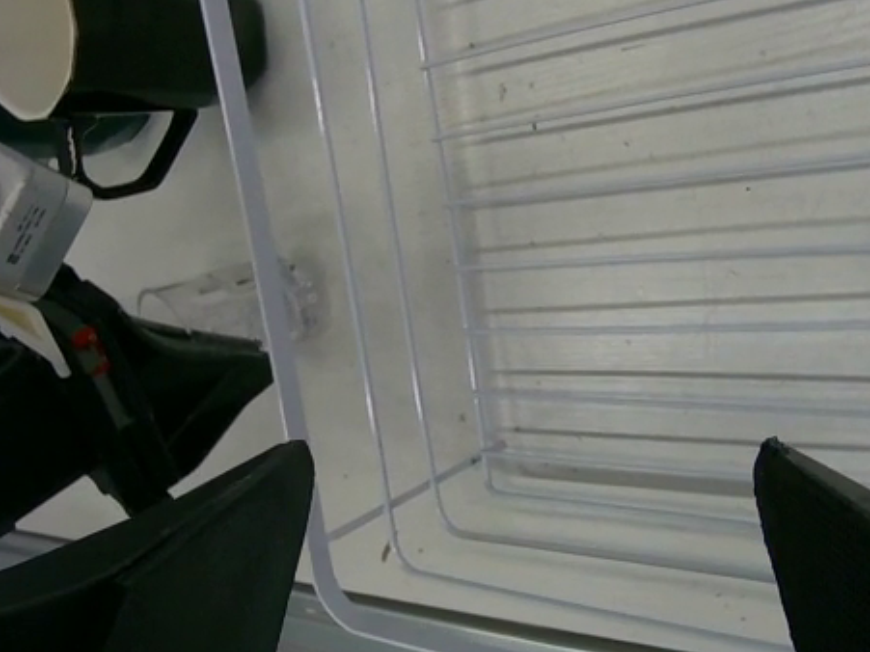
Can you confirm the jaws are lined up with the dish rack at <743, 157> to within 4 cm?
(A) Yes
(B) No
(B)
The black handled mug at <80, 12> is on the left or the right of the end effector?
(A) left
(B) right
(A)
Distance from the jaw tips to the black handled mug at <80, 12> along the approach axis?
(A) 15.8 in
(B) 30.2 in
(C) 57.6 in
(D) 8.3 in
(D)
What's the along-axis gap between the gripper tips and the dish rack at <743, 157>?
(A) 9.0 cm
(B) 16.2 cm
(B)
